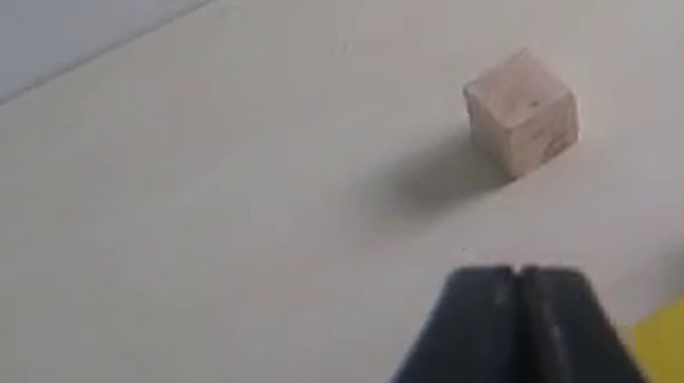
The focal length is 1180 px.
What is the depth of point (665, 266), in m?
0.540
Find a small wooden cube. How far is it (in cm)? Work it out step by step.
Location: (523, 112)
Edges: (493, 71), (550, 157)
Size in pixels = sqrt((550 - 493)**2 + (157 - 71)**2) = 103 px
Real size ~ 5.1 cm
Distance from the camera = focal length * real size / size in pixels = 1180 * 5.1 / 103 = 58.4 cm
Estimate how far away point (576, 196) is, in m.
0.571
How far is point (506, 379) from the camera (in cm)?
9.4
